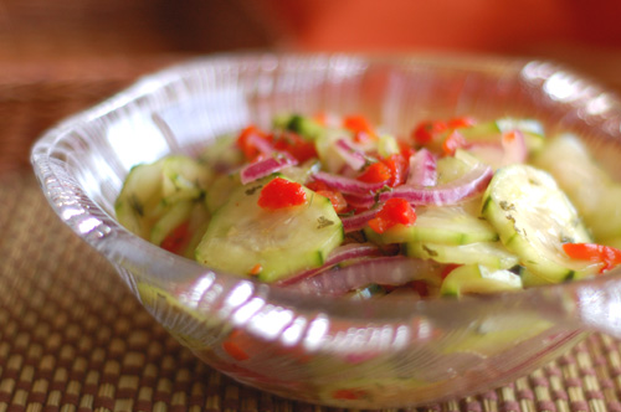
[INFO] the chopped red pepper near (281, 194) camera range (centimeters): 26.8
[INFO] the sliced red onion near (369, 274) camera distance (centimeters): 25.7
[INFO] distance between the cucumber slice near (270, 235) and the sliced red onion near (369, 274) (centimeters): 3.0
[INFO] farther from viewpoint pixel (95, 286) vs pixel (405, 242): pixel (95, 286)
